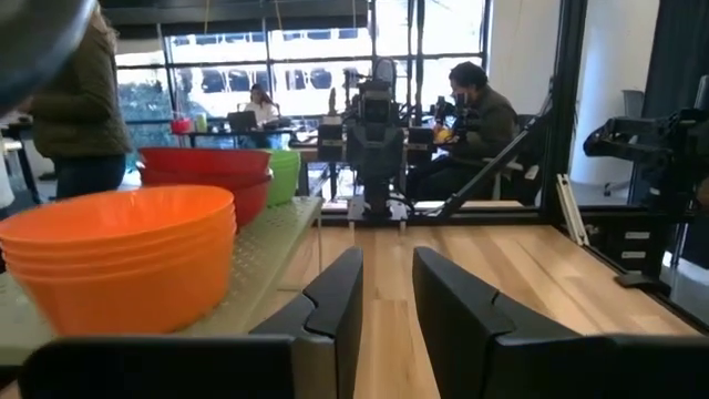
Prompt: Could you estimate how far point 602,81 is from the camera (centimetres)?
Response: Estimated at 348.7 centimetres.

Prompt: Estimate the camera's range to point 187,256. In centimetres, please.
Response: It's roughly 19.4 centimetres from the lens.

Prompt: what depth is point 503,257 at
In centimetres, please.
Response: Depth: 60.4 centimetres.

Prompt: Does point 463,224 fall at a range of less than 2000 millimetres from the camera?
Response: yes

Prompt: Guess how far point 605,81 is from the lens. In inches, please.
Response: About 136.4 inches.

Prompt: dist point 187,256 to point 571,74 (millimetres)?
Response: ~762 millimetres

